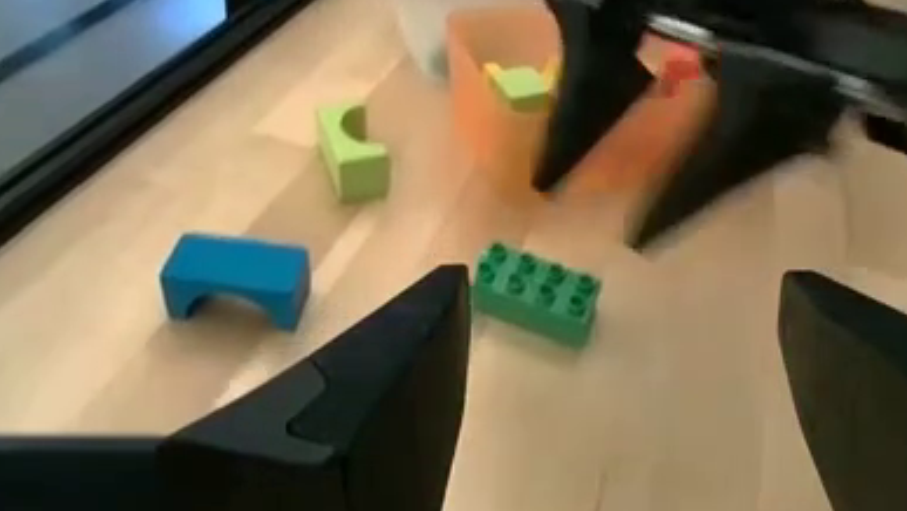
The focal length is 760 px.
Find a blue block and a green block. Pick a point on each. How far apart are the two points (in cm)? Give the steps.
Blue block: pixel (256, 270), depth ~ 35.4 cm
Green block: pixel (537, 294), depth ~ 37.5 cm
Offset in the image plane ~ 13.2 cm
Depth offset = 37.5 - 35.4 = 2.1 cm
Straight-line distance = sqrt(offset in the image plane**2 + depth offset**2) = sqrt(13.2**2 + 2.1**2) = 13.4 cm
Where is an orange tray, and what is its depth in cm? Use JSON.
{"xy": [507, 36], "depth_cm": 51.6}
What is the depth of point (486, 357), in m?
0.37
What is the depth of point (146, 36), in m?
2.23
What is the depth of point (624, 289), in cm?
41.9
